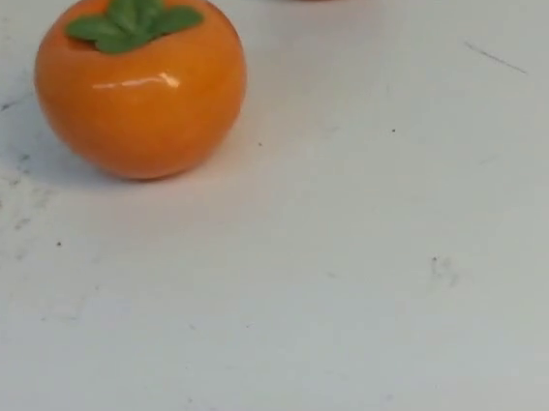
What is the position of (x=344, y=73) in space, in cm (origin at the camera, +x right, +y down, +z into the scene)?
(3.3, -6.2, 42.0)

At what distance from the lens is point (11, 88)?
17.45 inches

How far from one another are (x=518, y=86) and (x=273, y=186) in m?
0.125

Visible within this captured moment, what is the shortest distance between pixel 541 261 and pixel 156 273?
5.51 inches

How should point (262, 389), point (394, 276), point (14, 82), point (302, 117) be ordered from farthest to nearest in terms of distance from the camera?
1. point (14, 82)
2. point (302, 117)
3. point (394, 276)
4. point (262, 389)

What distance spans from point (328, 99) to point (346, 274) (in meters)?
0.116

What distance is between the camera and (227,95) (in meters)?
0.351

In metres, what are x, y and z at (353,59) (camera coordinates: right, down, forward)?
(0.039, -0.071, 0.429)

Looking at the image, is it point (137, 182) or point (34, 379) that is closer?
point (34, 379)

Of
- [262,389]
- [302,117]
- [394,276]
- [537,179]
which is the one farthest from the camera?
[302,117]

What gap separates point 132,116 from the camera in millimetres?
335

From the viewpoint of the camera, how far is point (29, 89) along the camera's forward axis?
0.441 meters

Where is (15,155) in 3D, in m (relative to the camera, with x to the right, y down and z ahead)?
(-0.111, -0.021, 0.399)

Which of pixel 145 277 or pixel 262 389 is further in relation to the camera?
pixel 145 277

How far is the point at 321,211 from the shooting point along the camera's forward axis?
0.343 metres

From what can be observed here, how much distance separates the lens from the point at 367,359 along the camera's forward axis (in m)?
0.282

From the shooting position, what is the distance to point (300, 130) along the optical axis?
15.27 inches

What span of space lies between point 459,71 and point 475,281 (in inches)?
5.56

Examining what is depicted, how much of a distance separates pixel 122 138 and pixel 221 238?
2.04 inches

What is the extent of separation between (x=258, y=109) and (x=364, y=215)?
91 millimetres

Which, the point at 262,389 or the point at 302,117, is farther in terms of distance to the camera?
the point at 302,117

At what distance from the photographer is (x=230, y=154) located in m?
0.380

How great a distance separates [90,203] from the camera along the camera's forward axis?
36.6cm
